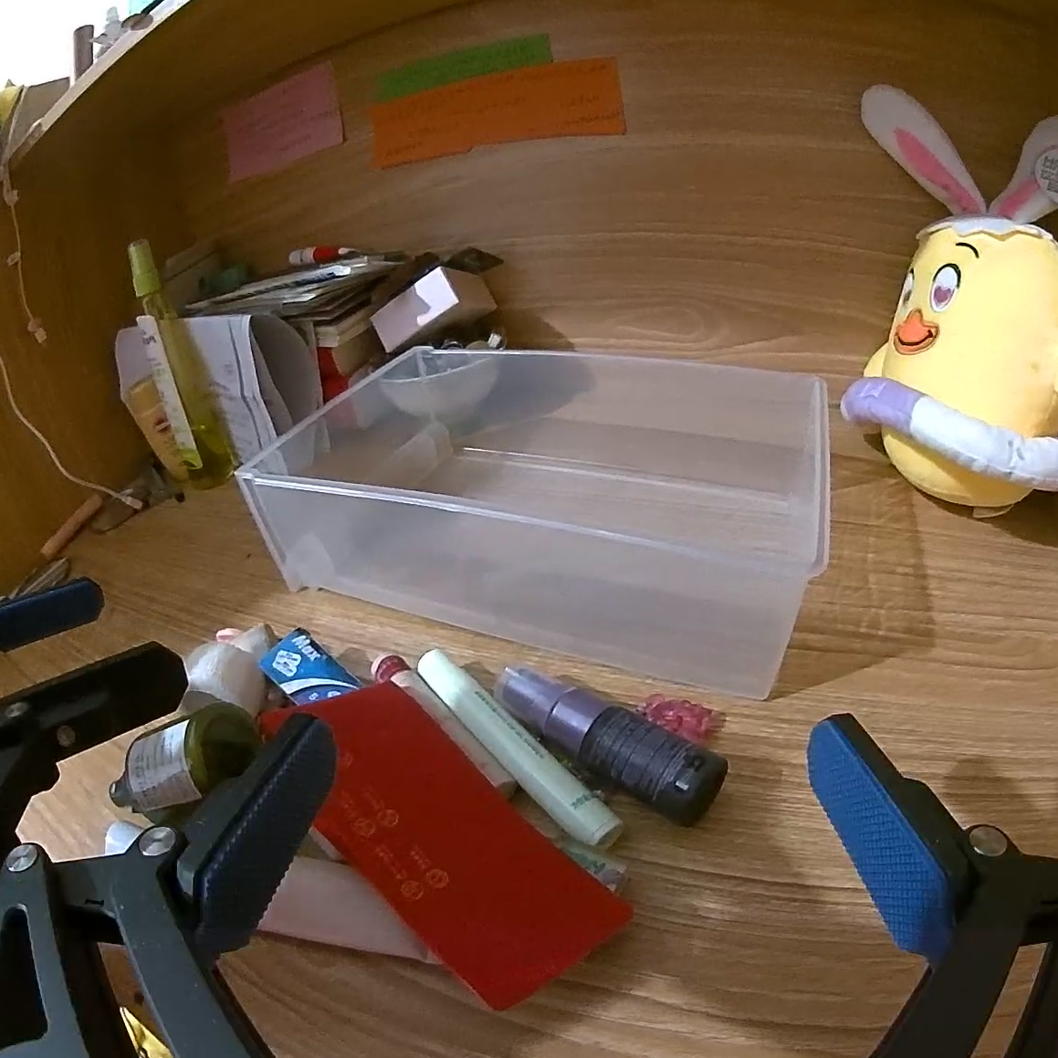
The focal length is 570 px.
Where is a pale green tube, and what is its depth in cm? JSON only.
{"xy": [525, 752], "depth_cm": 18.6}
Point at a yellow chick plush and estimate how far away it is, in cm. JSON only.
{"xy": [990, 360], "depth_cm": 20.7}
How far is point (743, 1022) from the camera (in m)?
0.116
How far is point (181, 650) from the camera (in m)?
0.257
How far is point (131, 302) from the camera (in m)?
0.387
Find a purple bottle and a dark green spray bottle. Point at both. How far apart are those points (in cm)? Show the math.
Purple bottle: at (616, 743), depth ≈ 17.4 cm
Dark green spray bottle: at (192, 757), depth ≈ 14.6 cm
Offset across the image ≈ 13.8 cm
Depth offset = 17.4 - 14.6 = 2.8 cm
Distance = sqrt(offset across the image^2 + depth offset^2) = sqrt(13.8^2 + 2.8^2) = 14.1 cm
